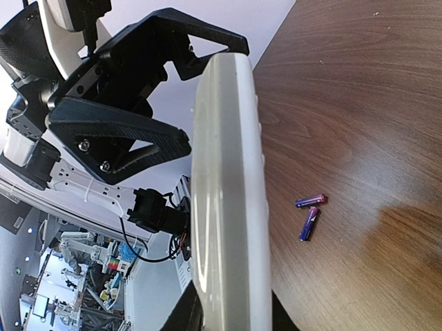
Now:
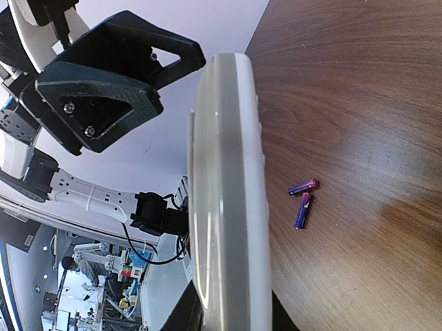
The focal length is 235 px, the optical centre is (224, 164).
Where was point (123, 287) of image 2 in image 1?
[106, 278]
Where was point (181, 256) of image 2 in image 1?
[174, 255]
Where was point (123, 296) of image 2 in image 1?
[105, 287]
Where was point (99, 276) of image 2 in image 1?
[81, 265]
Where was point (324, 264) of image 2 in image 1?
[326, 277]
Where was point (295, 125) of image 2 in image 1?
[307, 139]
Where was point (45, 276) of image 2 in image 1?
[26, 259]
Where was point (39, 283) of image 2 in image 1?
[20, 264]
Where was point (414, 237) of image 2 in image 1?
[415, 258]
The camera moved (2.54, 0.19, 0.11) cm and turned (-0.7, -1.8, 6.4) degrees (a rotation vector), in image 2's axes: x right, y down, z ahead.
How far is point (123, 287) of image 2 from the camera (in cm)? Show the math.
In image 1: (106, 278)
Lens distortion: too large to triangulate
Estimated depth ≈ 305.7 cm
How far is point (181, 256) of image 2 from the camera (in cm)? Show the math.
In image 1: (174, 255)
Lens distortion: too large to triangulate
Estimated depth ≈ 55.3 cm
